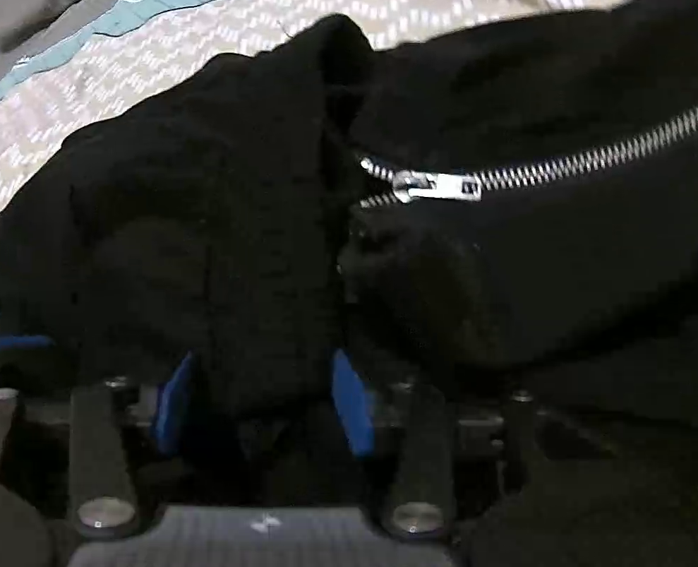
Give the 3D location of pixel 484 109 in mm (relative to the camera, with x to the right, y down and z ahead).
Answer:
(47, -56, 165)

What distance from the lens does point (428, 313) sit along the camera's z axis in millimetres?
139

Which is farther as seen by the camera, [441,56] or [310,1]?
[310,1]

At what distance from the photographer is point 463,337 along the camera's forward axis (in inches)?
5.25

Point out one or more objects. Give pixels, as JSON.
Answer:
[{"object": "pants", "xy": [555, 277]}]

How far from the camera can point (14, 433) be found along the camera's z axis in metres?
0.067

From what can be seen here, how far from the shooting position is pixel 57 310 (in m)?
0.188

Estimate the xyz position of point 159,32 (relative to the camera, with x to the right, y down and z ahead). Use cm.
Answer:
(-16.9, -23.1, 42.1)

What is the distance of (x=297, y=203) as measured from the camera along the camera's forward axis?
0.149 metres

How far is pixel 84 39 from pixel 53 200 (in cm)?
45.0

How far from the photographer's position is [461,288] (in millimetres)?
135

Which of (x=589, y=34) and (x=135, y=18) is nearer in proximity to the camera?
(x=589, y=34)

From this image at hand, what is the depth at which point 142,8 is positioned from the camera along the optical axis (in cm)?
47.9

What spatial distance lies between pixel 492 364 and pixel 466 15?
0.643 ft

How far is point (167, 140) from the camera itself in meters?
0.182

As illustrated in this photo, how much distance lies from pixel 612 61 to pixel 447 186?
72 mm

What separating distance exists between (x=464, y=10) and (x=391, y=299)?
19.1 centimetres
